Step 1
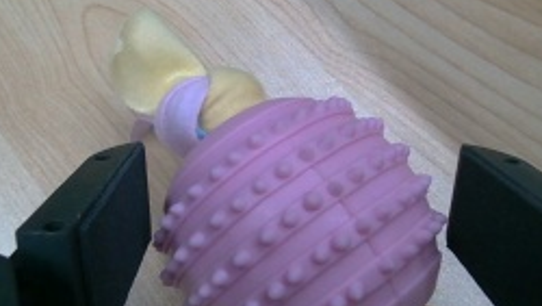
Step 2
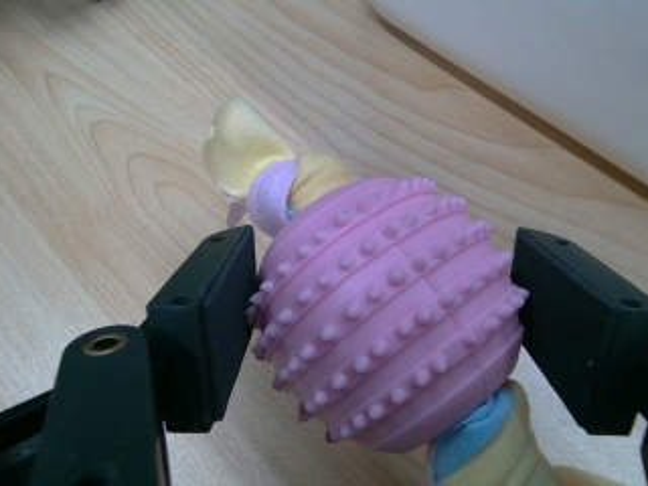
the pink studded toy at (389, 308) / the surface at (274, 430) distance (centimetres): 8
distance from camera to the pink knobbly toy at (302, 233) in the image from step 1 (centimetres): 7
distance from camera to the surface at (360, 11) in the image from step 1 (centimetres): 16
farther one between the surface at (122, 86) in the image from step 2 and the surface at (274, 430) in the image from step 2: surface at (122, 86) in the image from step 2
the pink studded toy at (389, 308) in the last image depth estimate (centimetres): 8
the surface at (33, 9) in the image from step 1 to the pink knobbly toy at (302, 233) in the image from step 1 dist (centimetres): 14
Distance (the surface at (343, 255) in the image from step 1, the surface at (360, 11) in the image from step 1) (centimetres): 12
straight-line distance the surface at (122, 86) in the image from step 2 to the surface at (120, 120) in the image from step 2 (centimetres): 2
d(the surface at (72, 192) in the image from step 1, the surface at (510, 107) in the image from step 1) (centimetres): 13
